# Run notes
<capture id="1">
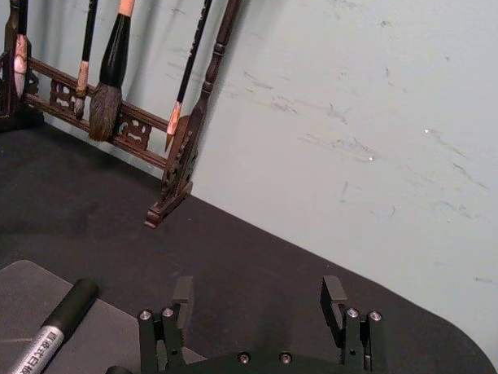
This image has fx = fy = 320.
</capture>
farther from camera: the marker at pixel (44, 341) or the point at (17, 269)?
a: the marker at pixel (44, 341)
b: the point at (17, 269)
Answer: b
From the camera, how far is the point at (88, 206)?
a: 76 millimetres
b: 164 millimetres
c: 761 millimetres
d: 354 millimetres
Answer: d
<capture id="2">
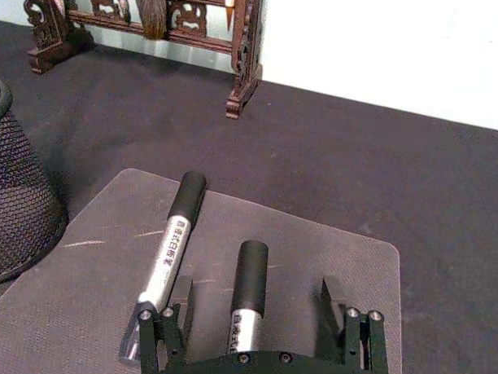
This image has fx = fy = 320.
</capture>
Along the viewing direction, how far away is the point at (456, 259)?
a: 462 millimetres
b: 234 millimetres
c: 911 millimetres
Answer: b
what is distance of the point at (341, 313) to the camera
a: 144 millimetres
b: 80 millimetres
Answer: a
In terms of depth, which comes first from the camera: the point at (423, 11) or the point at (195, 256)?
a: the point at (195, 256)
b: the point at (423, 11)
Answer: a
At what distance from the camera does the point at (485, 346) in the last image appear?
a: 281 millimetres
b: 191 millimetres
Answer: b
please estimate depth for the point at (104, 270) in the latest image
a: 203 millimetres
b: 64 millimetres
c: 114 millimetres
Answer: a
